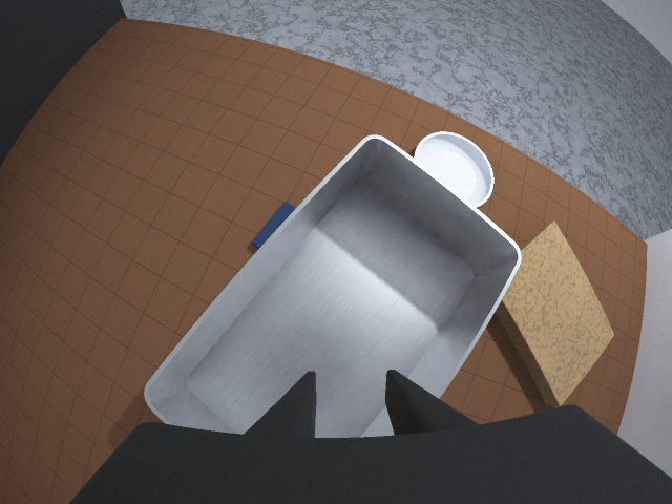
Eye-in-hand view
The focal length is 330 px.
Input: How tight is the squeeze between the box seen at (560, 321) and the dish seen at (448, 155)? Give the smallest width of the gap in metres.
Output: 0.08m
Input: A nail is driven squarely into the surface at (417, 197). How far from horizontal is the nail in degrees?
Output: 0°
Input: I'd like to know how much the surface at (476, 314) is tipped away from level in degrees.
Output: 90°
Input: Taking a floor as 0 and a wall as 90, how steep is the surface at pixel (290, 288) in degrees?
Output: 0°
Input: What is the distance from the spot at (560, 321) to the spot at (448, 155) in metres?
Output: 0.27m
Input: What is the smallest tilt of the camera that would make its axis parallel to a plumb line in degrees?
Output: 16°
